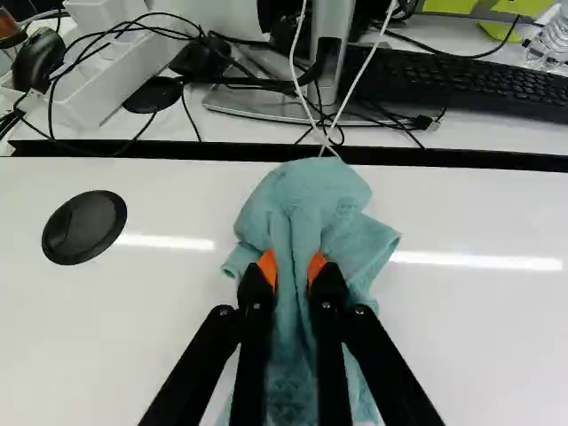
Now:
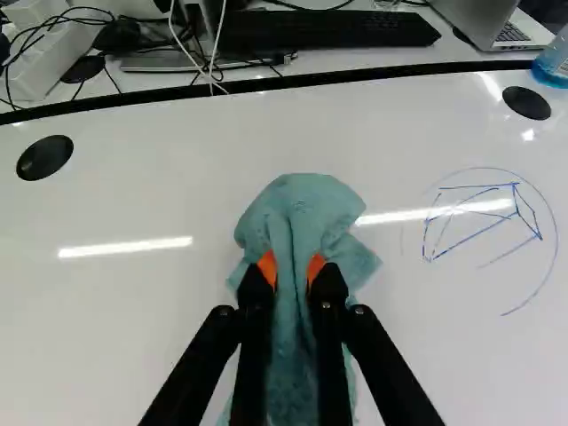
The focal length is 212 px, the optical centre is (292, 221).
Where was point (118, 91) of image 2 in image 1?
[197, 138]
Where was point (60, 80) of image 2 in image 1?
[122, 106]
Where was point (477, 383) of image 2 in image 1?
out of view
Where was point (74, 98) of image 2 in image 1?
[139, 136]
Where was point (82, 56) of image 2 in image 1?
[154, 76]
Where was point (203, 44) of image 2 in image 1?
[323, 92]
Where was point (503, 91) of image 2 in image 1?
out of view
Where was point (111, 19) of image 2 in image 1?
[197, 34]
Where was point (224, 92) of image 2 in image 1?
[337, 158]
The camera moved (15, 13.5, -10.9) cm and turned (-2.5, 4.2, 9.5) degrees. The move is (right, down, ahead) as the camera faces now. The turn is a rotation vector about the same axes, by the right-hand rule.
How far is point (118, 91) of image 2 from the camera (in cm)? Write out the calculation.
Same point in image 1: (197, 138)
Lens distortion: small
With the camera's turn undone = (197, 138) rotated by (2.5, -4.2, -9.5) degrees = (162, 143)
Shift in y = 143 − 91 = 52 px
Pixels from centre = 143 − 221 = -78 px
Depth = (focal length × move down − pixels from centre × move ahead) / shift = (212 × 13.5 − (-78) × (-10.9)) / 52 = (2862 − 850.2) / 52 = 2011.8 / 52 = 38.7 cm
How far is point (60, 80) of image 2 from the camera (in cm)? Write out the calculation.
Same point in image 1: (122, 106)
Lens distortion: too large to triangulate
Depth by eye ≈ 39.0 cm
